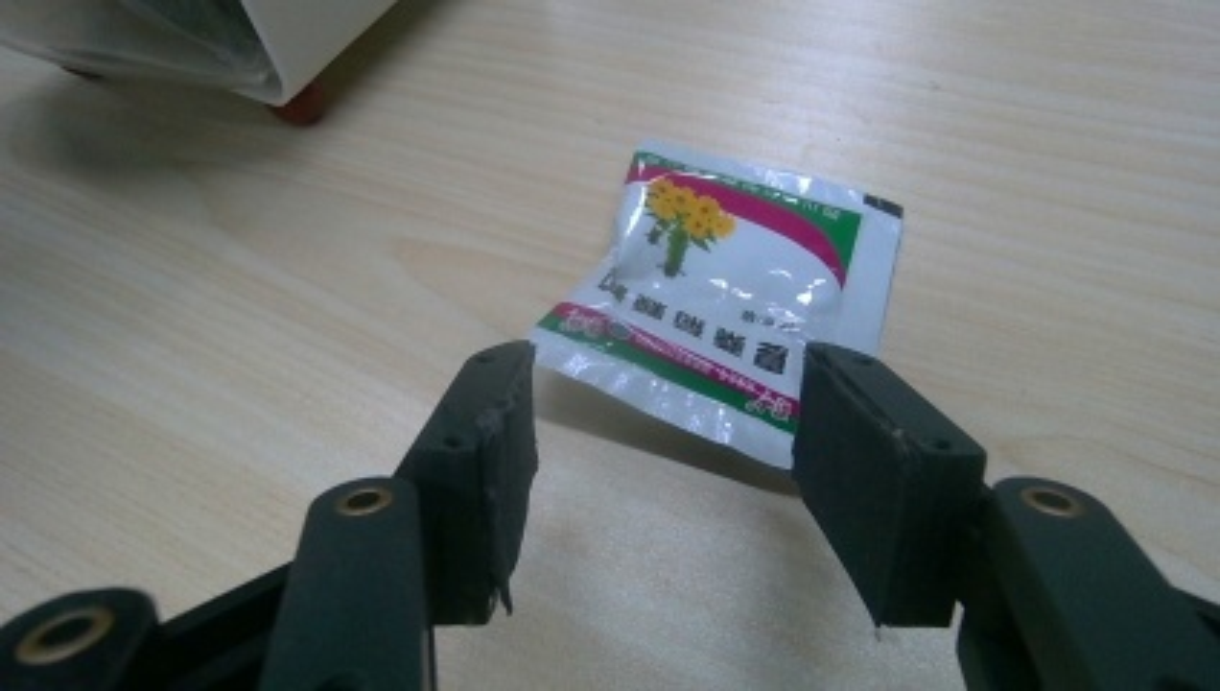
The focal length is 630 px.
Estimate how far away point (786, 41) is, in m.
0.204
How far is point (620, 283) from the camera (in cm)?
13.2
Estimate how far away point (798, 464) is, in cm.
10.2
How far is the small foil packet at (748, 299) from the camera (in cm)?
13.7
